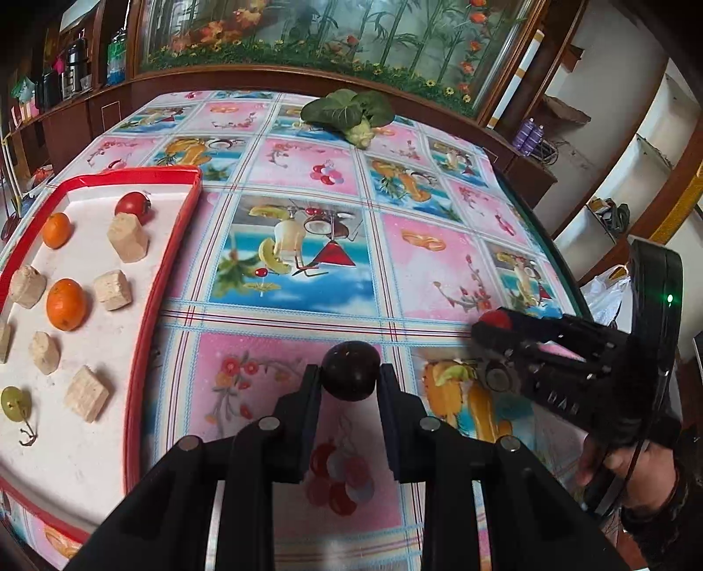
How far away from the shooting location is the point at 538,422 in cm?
18.2

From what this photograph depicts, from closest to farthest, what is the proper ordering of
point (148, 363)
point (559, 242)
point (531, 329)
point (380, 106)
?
point (148, 363)
point (531, 329)
point (380, 106)
point (559, 242)

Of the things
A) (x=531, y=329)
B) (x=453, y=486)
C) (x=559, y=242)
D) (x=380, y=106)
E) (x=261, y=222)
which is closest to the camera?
(x=453, y=486)

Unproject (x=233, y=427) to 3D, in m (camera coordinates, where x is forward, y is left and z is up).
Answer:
(0.130, 0.064, -0.070)

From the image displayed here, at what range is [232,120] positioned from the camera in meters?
0.34

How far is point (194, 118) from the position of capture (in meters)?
0.32

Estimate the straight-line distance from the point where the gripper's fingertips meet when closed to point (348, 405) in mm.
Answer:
38

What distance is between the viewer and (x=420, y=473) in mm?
60

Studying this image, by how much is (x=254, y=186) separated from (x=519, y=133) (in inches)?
59.18

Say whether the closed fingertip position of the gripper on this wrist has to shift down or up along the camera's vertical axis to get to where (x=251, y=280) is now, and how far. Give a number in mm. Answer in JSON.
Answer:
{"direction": "up", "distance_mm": 51}

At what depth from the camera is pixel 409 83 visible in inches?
37.15

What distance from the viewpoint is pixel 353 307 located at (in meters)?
0.20

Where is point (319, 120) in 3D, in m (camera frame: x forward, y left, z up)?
(0.356, 0.045, 0.288)

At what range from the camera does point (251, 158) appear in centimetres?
27.8

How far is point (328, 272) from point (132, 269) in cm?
15.9

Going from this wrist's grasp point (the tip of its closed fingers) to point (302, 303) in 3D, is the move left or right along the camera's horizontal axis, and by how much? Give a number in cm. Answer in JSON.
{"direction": "left", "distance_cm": 3.1}

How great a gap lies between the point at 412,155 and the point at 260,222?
1.062ft

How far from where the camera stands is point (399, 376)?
0.18 m

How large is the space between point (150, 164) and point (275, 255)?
0.23m

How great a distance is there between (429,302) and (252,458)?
193mm

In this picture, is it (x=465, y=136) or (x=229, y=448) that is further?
(x=465, y=136)

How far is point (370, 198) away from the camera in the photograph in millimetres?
284

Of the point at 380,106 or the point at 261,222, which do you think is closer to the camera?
the point at 261,222

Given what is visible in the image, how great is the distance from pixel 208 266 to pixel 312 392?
5.56 inches

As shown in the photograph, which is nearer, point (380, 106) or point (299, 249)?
point (299, 249)

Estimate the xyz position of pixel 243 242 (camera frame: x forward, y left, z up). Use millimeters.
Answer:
(204, 85, 49)

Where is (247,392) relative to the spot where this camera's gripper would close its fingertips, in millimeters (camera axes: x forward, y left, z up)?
(13, 58, -18)
